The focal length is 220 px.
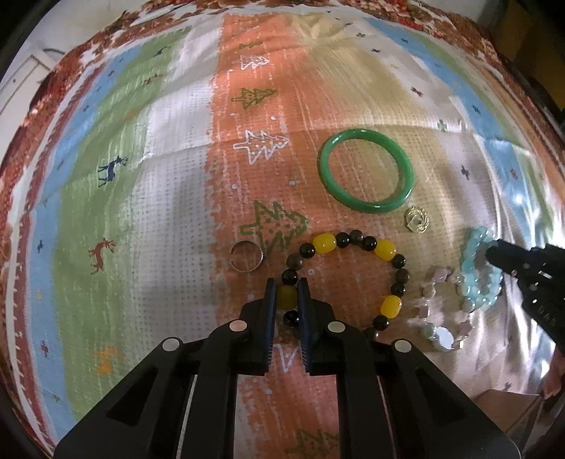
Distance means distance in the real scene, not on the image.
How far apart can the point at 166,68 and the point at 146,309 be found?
302mm

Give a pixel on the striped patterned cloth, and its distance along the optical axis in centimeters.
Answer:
(170,198), 14.0 centimeters

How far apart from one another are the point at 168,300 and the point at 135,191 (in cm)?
9.2

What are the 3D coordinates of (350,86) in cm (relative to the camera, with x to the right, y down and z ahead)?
(6.6, -15.3, 18.2)

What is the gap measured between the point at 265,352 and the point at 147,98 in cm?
27.8

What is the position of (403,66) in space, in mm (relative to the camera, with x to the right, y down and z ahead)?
(167, -238, 207)

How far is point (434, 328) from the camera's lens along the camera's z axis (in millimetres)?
110

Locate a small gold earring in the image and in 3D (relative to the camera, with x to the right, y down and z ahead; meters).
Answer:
(417, 220), at (0.096, -0.010, 0.139)

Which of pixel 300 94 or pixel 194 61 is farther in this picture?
pixel 194 61

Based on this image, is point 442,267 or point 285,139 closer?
point 442,267

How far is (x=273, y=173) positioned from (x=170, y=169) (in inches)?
3.22

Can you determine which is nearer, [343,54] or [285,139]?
[285,139]

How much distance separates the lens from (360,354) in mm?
61

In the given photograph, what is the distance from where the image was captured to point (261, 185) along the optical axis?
0.15 metres

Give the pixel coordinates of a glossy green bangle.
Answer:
(366,170)

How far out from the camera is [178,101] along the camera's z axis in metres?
0.17

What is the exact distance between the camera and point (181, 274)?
0.12m

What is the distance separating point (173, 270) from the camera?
0.405 feet

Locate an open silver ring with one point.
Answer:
[246,256]

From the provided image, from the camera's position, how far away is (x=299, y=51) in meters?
0.21

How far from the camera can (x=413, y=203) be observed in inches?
5.65
